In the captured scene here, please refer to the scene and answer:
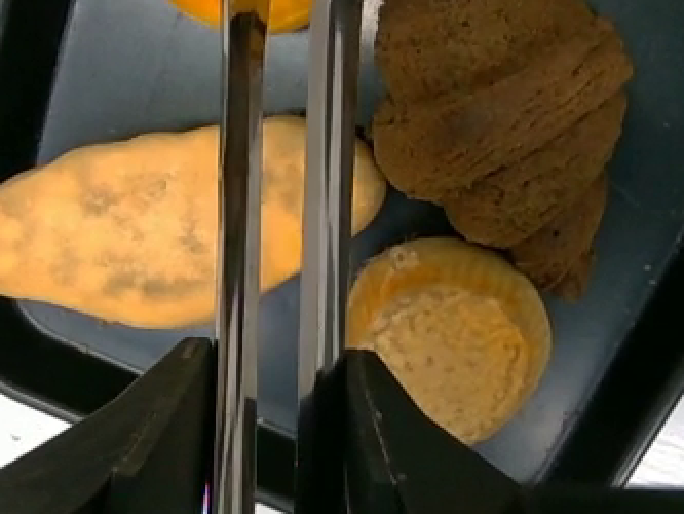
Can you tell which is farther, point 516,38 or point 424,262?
point 424,262

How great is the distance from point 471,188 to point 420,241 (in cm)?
3.2

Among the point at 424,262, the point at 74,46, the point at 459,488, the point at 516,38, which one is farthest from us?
the point at 74,46

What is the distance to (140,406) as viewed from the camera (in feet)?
0.35

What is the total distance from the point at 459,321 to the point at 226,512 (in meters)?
0.12

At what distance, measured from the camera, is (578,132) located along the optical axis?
20.8cm

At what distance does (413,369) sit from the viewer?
0.24m

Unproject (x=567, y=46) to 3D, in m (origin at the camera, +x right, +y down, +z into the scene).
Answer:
(0.055, -0.052, 0.200)

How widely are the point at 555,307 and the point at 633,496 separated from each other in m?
0.24

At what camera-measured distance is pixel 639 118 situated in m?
0.25

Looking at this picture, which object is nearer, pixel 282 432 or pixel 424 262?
pixel 424 262

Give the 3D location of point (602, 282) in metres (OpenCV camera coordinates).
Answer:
(0.084, 0.008, 0.263)

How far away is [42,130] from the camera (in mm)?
269

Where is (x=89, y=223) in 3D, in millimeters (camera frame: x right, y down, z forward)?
(-75, -10, 235)

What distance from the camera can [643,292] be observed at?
263mm

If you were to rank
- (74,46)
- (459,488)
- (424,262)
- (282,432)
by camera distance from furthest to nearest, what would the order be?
1. (282,432)
2. (74,46)
3. (424,262)
4. (459,488)

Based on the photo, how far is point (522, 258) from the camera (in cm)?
23.7

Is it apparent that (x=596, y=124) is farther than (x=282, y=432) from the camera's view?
No

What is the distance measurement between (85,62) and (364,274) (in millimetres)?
114

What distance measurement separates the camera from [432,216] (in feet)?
0.85

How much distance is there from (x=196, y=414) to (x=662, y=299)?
18.7cm

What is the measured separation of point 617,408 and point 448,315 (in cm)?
7.5

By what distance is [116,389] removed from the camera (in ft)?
0.95
